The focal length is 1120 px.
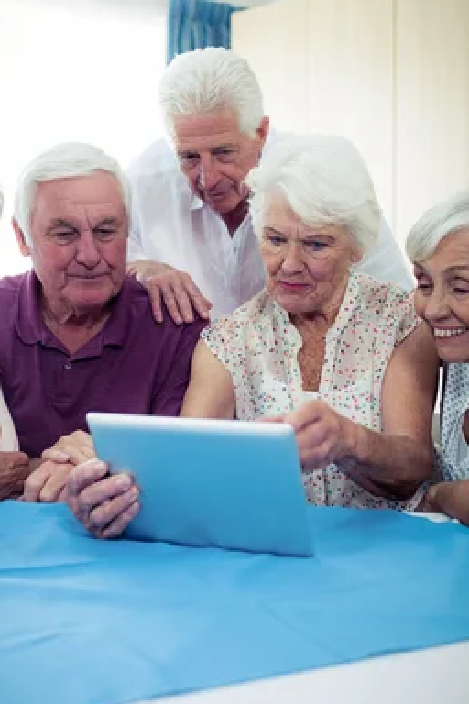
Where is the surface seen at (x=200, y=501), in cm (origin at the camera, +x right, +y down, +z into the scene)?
(-4, 19, 145)

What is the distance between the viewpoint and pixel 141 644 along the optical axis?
3.54ft

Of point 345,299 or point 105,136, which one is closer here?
point 345,299

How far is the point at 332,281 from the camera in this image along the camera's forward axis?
2039 millimetres

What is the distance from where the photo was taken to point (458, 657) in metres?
1.09

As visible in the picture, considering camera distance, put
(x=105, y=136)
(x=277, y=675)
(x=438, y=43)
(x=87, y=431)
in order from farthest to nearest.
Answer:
(x=105, y=136) > (x=438, y=43) > (x=87, y=431) > (x=277, y=675)

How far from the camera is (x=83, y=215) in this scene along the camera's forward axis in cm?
210

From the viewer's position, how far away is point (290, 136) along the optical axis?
2204mm

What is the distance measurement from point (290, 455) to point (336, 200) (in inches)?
29.7

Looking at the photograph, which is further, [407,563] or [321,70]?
[321,70]

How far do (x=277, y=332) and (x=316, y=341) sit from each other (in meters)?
0.08

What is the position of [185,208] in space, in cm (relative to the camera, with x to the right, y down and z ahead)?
(-13, -39, 300)

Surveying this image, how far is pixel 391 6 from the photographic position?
461 cm

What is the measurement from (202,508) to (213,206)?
1514 mm

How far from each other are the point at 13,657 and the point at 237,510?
445mm

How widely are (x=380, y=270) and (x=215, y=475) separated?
4.84ft

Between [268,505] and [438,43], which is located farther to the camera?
[438,43]

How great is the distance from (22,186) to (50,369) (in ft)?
1.17

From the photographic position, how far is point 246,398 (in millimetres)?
2073

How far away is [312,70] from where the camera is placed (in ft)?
16.5

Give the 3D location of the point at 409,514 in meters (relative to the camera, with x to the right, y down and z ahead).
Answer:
(0.26, 0.24, 1.66)

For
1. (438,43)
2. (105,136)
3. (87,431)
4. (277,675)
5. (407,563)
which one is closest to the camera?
(277,675)

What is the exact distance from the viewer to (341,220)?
2002mm
